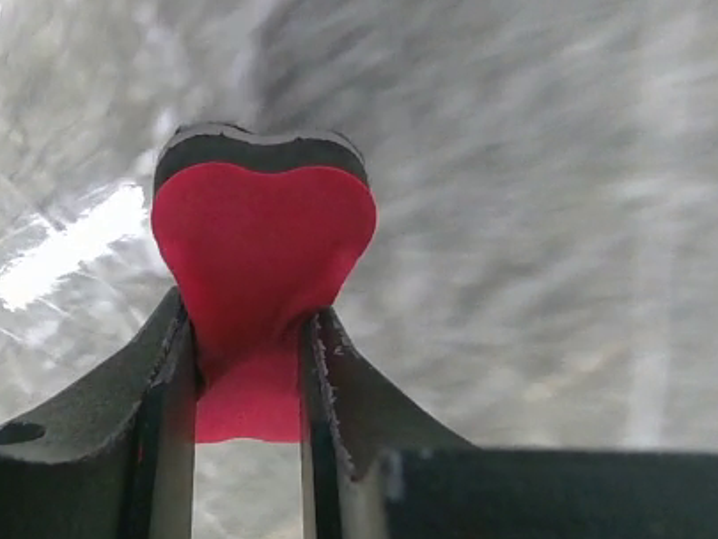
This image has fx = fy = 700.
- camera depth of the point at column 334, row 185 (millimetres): 112
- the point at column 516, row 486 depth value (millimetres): 33
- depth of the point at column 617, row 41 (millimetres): 182
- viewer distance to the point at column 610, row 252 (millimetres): 218
